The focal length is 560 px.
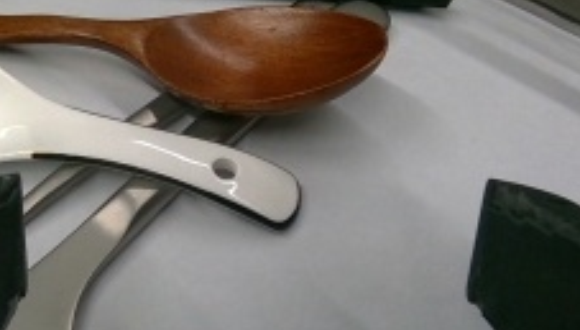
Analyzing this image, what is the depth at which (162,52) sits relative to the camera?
15.1 cm

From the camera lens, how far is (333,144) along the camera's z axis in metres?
0.159

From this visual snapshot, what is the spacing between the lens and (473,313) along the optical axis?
0.132 metres

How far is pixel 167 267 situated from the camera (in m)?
0.132

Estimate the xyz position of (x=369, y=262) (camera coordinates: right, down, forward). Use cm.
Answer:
(1.8, 2.3, 13.8)

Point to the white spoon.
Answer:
(21, 124)

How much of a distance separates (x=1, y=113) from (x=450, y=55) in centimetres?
13.6

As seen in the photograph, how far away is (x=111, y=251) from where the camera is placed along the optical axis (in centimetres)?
12.9

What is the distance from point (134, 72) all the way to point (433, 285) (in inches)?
4.15

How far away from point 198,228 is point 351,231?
0.125 ft

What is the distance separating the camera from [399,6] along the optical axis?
0.644 feet

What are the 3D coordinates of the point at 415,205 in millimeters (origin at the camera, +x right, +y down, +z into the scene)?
(31, 10, 149)

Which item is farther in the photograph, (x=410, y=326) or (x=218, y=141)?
(x=218, y=141)

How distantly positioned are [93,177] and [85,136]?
0.040 ft

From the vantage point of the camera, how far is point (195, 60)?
0.486 feet

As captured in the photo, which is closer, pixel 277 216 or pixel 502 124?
pixel 277 216

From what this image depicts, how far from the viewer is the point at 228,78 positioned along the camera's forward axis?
0.144 metres

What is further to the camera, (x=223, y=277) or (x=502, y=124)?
(x=502, y=124)
